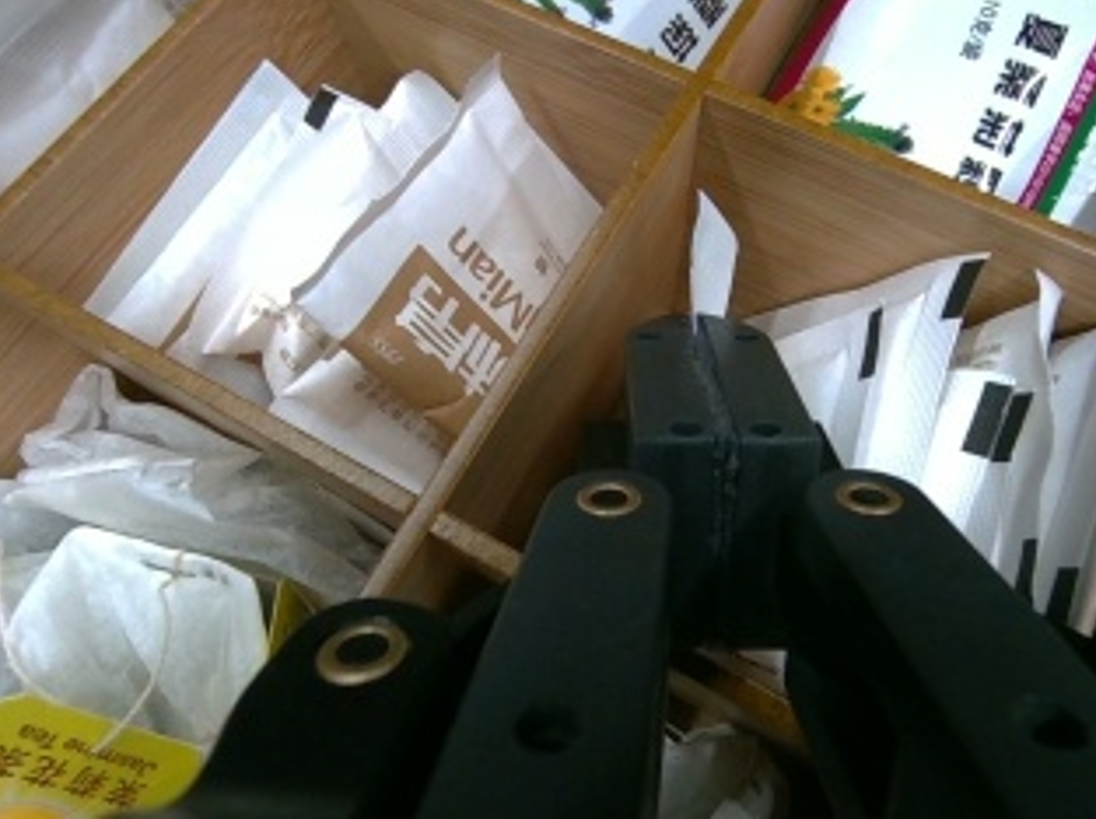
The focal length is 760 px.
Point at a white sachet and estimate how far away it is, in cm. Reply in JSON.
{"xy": [138, 628], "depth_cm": 9.0}
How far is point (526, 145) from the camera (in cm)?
12.4
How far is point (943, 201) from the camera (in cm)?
10.2
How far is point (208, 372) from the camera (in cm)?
11.6
